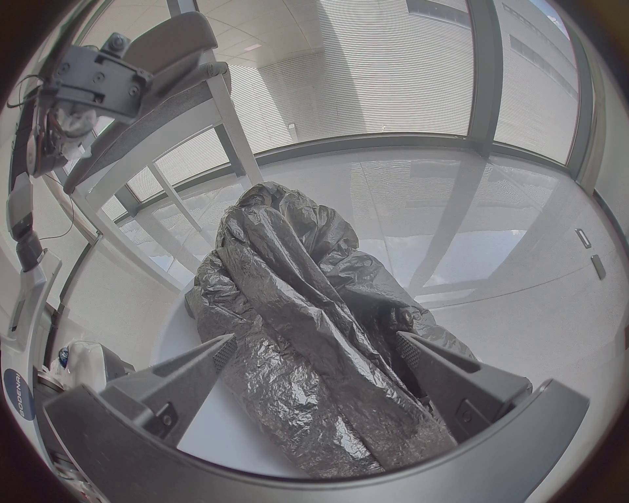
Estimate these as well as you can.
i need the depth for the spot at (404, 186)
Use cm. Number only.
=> 55.7
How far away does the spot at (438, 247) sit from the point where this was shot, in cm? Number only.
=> 37.5
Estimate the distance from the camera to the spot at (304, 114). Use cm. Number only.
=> 76.4
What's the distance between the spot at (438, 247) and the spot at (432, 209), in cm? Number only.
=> 15.8
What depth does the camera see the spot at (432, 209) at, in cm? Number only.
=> 46.0
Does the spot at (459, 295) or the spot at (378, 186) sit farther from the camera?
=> spot at (378, 186)
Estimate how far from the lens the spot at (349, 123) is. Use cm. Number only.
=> 78.8
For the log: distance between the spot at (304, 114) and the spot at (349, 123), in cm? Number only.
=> 25.1
